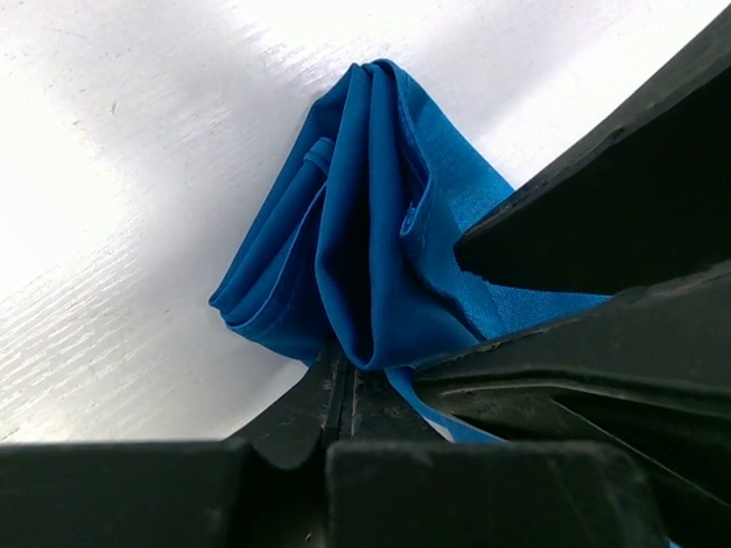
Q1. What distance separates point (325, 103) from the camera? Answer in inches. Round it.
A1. 6 in

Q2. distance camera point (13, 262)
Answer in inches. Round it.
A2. 5 in

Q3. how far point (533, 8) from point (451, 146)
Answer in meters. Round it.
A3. 0.06 m

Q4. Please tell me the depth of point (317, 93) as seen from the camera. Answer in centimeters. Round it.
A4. 16 cm

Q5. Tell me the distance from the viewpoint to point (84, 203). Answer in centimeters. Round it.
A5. 14 cm

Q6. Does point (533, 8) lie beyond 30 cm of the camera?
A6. no

